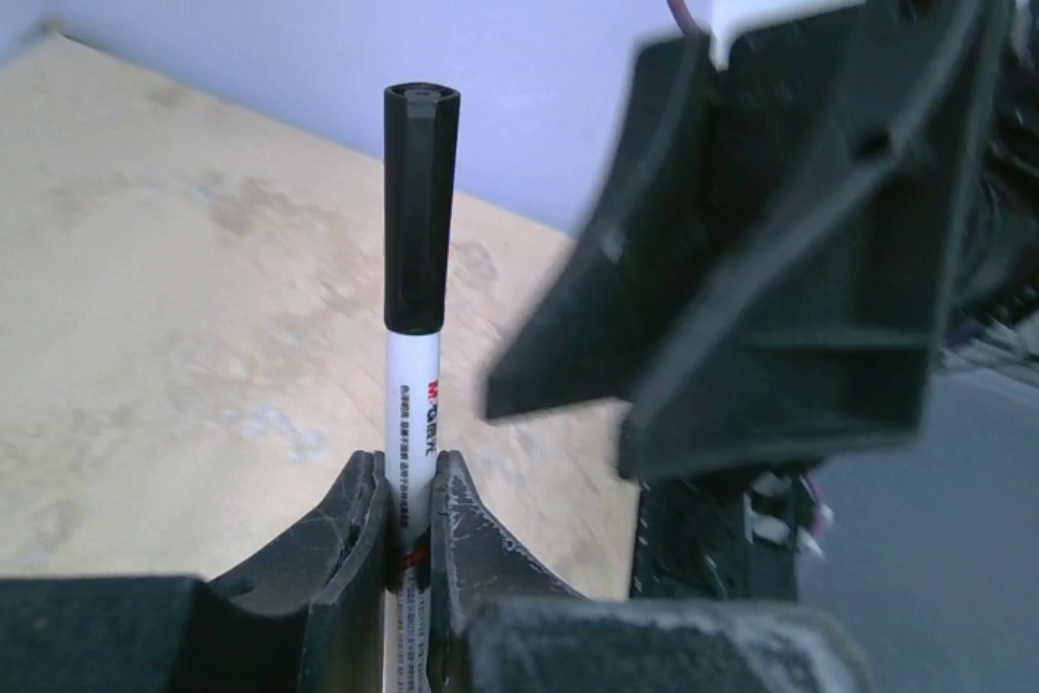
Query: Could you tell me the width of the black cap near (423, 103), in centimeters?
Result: 1.1
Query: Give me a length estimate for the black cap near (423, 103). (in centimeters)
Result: 4.1
